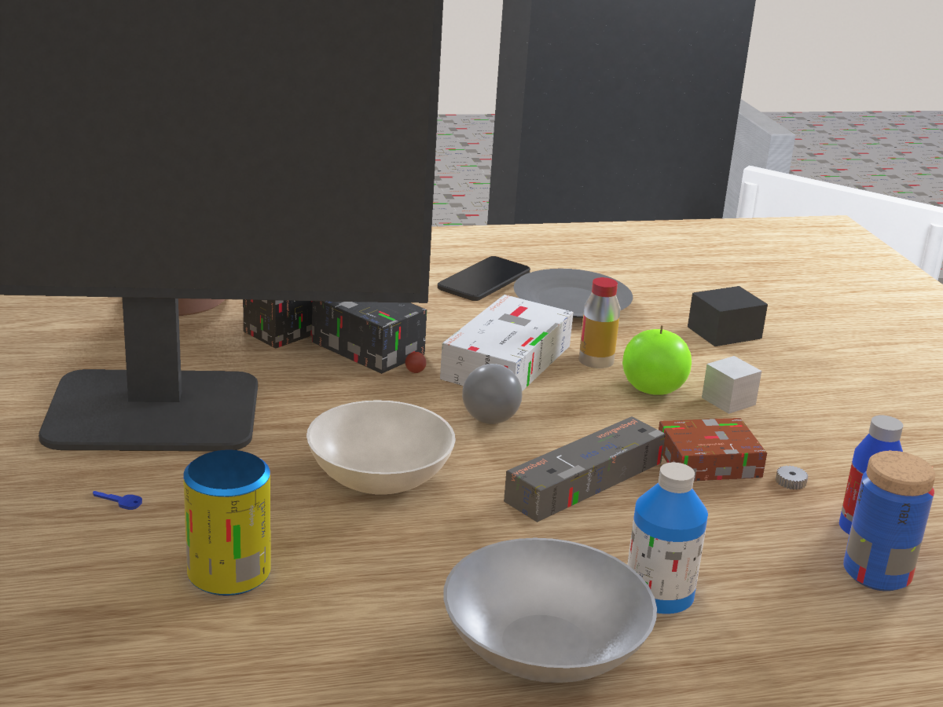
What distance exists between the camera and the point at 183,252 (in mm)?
1367

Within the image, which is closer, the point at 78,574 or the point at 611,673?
the point at 611,673

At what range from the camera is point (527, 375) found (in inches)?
61.06

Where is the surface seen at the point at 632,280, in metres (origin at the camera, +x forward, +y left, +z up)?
(1.878, -0.228, 0.104)

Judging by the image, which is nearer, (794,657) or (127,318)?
(794,657)

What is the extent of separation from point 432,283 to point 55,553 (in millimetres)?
753

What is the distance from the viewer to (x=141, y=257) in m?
1.36

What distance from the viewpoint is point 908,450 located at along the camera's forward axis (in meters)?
1.48

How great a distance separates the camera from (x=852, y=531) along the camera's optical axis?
1.23 meters

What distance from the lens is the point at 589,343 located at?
63.22 inches

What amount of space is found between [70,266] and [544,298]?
2.184 feet

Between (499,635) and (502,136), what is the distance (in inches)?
73.83

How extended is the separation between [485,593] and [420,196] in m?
0.43

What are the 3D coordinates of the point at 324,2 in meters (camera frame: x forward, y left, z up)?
(1.268, 0.141, 0.336)

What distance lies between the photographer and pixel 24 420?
141.7 centimetres

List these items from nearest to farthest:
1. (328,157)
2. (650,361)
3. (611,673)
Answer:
(611,673)
(328,157)
(650,361)

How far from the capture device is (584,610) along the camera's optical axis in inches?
45.76
